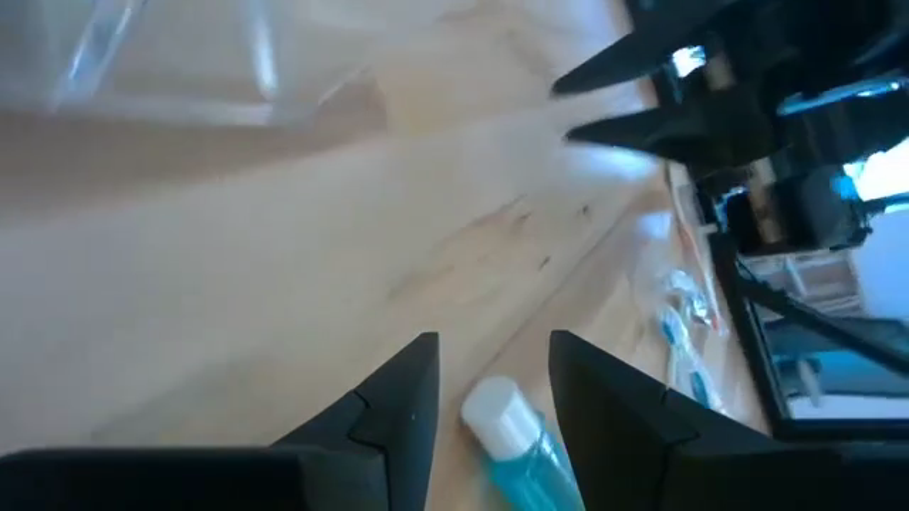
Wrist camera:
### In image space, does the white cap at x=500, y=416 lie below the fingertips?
yes

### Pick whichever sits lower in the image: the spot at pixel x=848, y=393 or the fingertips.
the spot at pixel x=848, y=393

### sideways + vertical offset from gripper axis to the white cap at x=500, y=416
right: 5 mm and down: 52 mm

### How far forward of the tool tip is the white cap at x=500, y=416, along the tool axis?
38 mm

